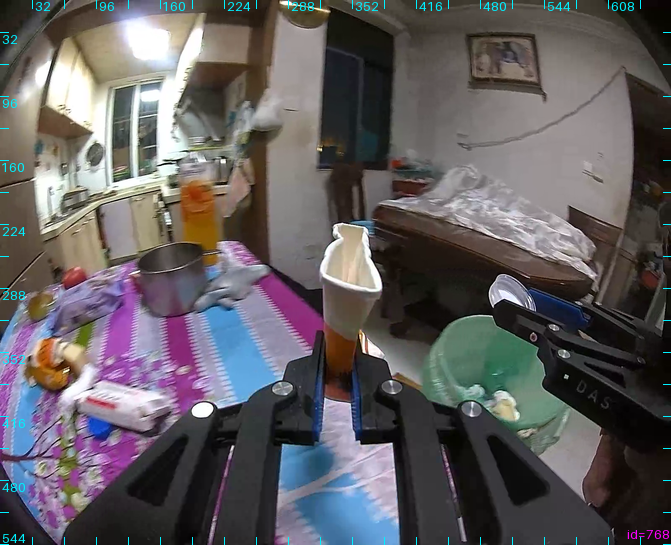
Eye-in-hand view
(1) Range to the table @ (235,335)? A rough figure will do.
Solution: Around 348 millimeters
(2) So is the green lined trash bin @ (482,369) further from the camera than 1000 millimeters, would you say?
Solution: No
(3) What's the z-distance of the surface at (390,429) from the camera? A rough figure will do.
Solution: Around 64 millimeters
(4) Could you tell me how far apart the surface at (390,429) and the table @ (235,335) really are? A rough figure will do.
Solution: Around 332 millimeters
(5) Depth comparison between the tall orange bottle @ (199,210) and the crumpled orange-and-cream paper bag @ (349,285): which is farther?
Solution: The tall orange bottle
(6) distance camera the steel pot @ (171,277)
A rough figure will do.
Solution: Around 342 millimeters
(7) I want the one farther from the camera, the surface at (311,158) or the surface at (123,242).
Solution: The surface at (123,242)
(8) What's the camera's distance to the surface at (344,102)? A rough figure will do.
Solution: Around 1515 millimeters
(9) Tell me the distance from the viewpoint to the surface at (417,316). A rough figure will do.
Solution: Around 1343 millimeters
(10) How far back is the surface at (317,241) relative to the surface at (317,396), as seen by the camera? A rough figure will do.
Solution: Around 1683 millimeters
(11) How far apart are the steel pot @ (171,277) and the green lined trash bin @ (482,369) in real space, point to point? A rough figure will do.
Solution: Around 588 millimeters
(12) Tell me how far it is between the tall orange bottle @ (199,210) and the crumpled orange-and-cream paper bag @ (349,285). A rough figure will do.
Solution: Around 527 millimeters
